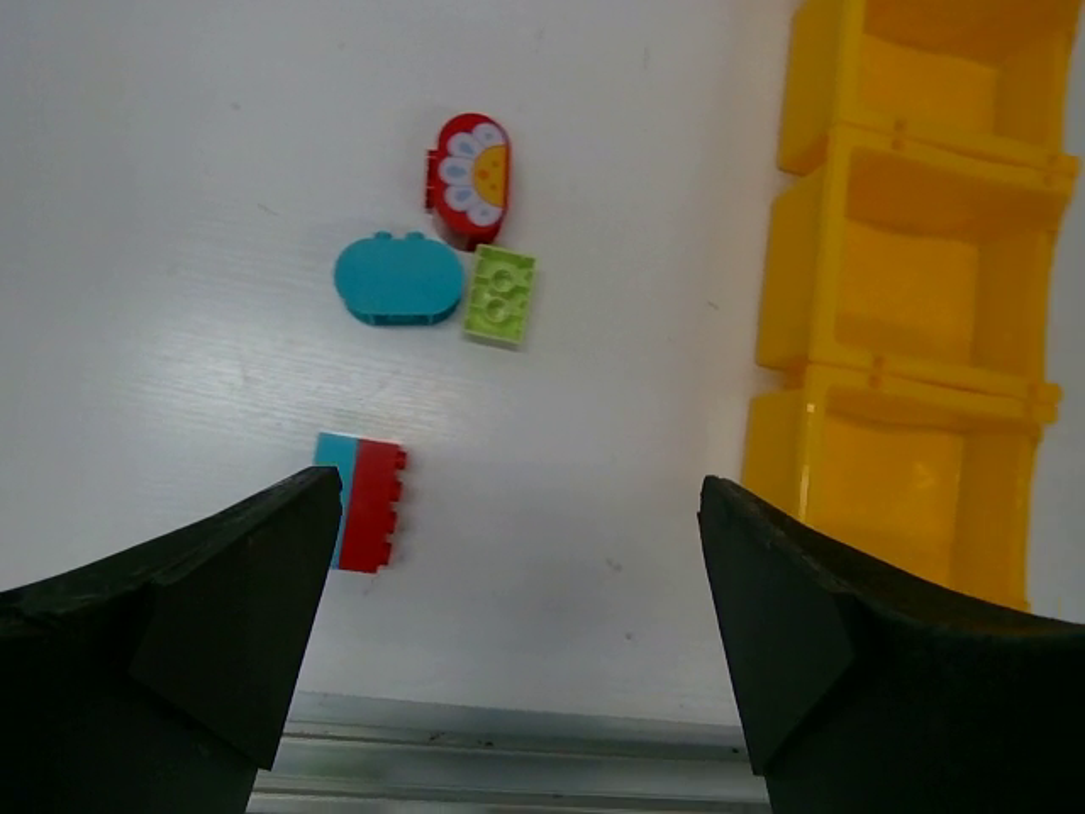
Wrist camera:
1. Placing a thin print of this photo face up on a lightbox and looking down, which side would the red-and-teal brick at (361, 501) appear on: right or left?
left
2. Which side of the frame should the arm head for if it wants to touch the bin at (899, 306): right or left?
right
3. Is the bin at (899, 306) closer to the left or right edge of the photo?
right
